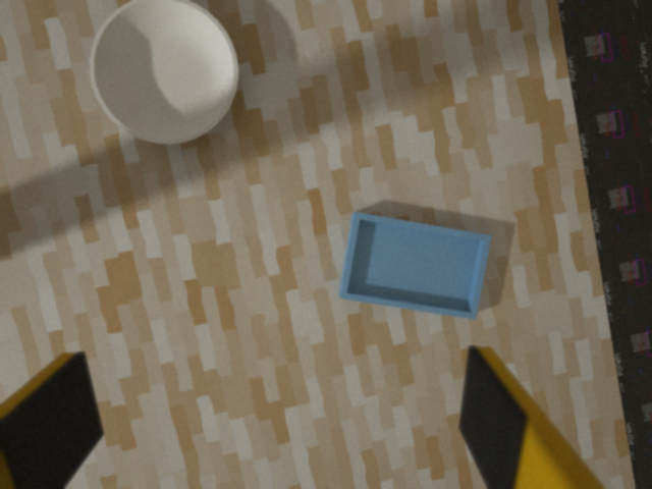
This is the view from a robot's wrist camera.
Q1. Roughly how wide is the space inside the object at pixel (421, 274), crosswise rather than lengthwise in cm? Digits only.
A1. 5.6

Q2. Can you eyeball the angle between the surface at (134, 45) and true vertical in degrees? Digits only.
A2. 56

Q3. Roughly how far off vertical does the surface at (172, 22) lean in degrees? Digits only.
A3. 49

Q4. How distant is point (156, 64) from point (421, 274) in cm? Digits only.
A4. 25.1

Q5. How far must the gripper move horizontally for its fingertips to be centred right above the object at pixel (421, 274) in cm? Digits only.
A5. 9.0

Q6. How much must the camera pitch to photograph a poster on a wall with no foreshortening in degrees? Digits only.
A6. 85

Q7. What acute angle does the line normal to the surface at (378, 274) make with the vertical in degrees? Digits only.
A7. 0

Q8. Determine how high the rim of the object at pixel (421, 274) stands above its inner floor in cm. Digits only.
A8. 0.8

